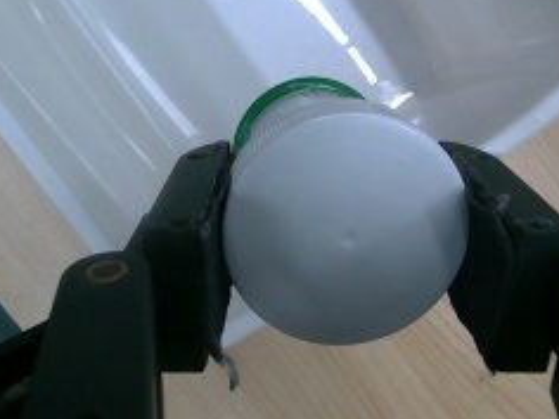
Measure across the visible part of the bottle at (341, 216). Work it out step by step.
Actual span ~ 4.1 cm
Edge pixels: (229, 198), (467, 238)
Span in pixels = sqrt((467 - 229)**2 + (238 - 198)**2) = 241 px
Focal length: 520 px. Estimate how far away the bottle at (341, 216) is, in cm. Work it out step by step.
Depth = focal length * actual span / span in pixels = 520 * 4.1 / 241 = 8.8 cm
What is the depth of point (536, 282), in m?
0.074
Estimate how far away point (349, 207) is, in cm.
8.5
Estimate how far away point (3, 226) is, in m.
0.292
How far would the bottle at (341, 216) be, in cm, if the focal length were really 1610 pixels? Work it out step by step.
Depth = focal length * actual span / span in pixels = 1610 * 4.1 / 241 = 27.4 cm
